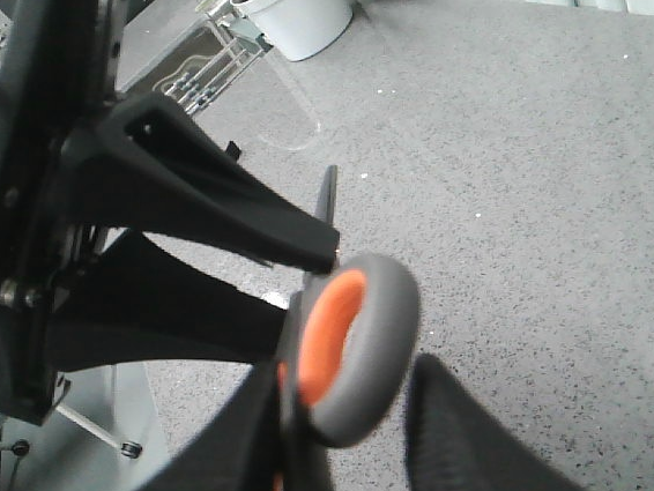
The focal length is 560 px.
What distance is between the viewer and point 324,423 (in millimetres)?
95

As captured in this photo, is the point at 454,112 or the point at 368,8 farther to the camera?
the point at 368,8

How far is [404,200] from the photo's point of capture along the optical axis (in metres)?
0.58

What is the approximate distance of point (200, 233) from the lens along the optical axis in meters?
0.15

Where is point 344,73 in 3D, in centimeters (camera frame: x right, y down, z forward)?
(2.7, -25.9, 85.3)

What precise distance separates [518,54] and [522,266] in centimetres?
30.2

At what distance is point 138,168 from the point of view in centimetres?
14.7

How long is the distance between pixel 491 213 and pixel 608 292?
0.444 feet

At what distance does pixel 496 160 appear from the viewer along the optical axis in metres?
0.54

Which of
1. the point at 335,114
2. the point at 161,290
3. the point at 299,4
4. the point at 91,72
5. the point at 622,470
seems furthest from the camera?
the point at 299,4

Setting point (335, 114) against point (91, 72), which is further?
point (335, 114)

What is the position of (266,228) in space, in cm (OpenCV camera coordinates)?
(-1.7, -0.5, 15.7)

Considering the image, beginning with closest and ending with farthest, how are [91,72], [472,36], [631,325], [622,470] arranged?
[91,72]
[622,470]
[631,325]
[472,36]

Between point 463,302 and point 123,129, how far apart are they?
351mm

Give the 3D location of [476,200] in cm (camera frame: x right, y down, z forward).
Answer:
(13.8, -4.2, 51.8)

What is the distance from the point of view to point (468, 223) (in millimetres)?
504

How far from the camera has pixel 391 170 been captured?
2.051ft

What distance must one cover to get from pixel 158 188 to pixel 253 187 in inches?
1.08

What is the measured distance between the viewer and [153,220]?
15.1 cm

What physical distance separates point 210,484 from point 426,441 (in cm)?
3.8

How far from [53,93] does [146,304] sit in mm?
66

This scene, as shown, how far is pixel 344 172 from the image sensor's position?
677 millimetres
